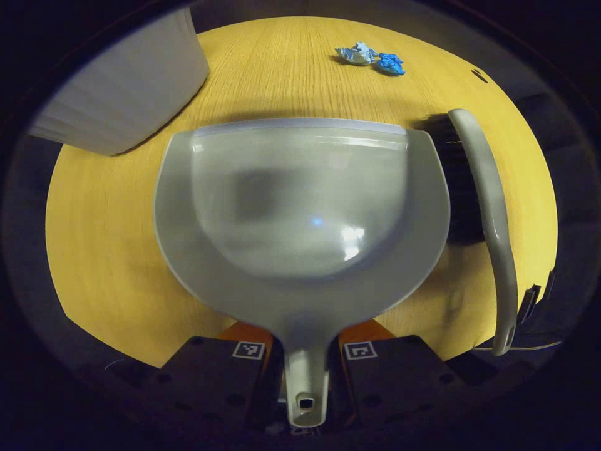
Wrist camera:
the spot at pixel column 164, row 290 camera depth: 15 cm.
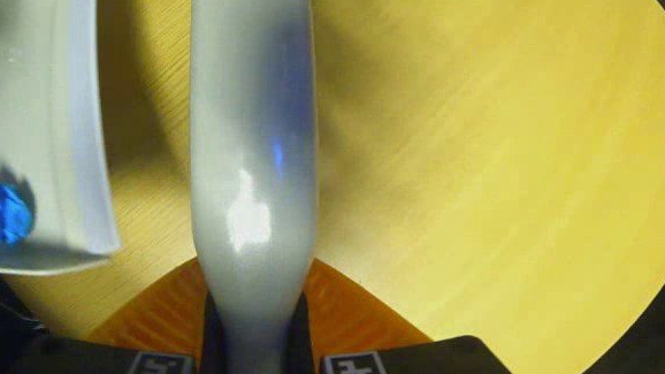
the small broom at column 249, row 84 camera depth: 9 cm.
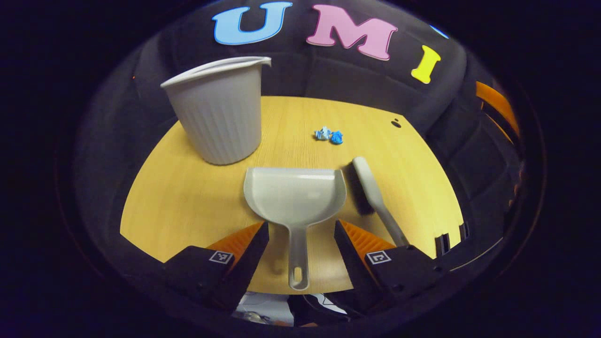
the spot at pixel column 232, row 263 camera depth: 7 cm.
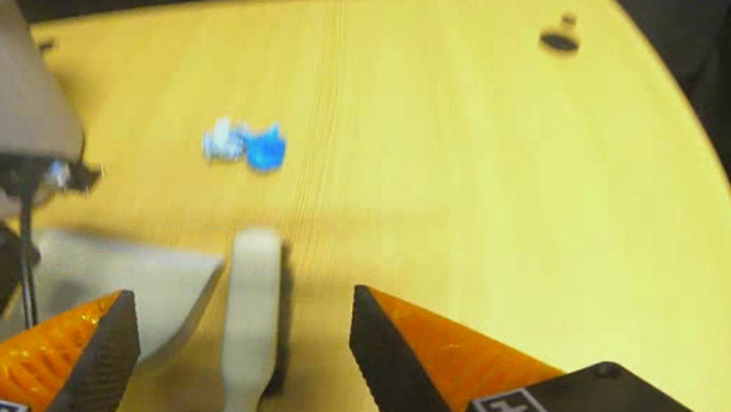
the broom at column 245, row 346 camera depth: 29 cm.
